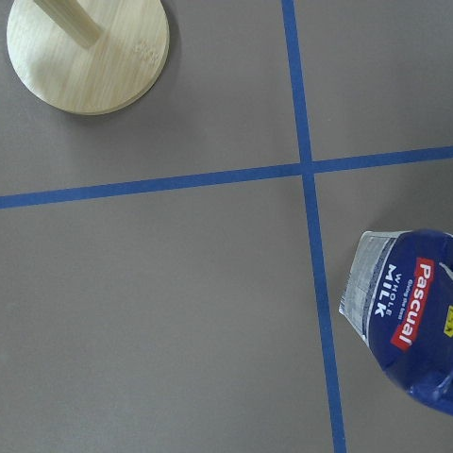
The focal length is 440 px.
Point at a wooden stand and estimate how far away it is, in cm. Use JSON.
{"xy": [91, 60], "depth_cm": 34.9}
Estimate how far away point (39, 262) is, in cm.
35.4
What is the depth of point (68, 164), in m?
0.357
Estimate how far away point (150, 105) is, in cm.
36.0
